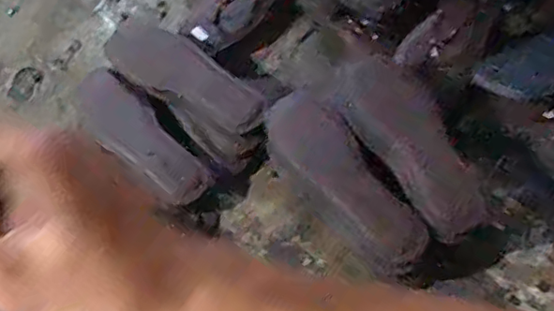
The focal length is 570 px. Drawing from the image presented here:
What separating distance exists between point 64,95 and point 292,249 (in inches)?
14.92

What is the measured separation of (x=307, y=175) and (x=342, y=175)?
41 mm

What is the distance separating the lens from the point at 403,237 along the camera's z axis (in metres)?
0.694

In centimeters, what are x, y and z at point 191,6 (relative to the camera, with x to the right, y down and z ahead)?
(-12.7, -22.3, 84.1)

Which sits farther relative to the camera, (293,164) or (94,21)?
(94,21)

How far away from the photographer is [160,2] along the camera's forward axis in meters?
0.859

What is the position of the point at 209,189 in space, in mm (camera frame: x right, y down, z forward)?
(-82, 42, 691)

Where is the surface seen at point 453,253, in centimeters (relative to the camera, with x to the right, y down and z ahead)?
(20.2, 11.3, 68.8)

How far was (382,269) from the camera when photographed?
68.1cm

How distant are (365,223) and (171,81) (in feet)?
1.012

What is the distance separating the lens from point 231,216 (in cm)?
68.8

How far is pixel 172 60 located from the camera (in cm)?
76.6

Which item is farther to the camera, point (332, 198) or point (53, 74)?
point (53, 74)

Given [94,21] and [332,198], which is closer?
[332,198]

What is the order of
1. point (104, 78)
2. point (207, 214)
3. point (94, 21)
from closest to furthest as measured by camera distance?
point (207, 214) → point (104, 78) → point (94, 21)

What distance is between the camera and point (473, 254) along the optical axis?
68.4cm

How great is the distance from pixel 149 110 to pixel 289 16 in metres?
0.243

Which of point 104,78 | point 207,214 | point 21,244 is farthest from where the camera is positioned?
point 104,78

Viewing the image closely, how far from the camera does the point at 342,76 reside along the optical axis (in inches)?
31.43

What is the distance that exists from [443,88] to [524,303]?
0.276 meters

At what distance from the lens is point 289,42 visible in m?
0.810

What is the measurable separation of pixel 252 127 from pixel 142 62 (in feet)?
0.639

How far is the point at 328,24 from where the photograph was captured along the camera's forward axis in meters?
0.810
